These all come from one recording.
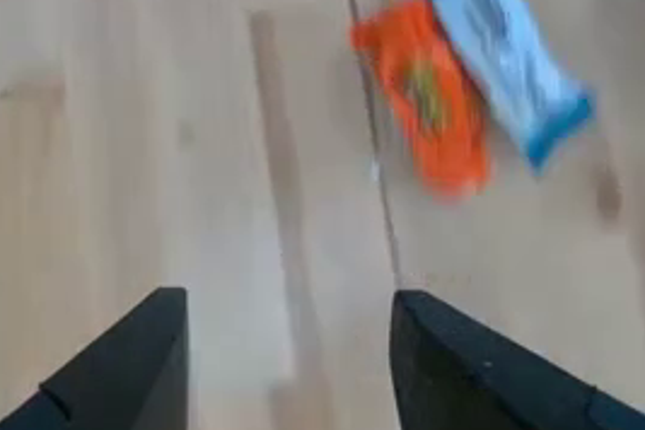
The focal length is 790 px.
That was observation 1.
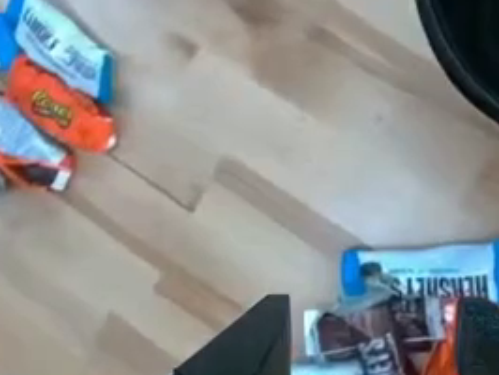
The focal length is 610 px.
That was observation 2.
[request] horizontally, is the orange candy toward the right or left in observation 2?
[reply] left
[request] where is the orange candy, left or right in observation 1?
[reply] right
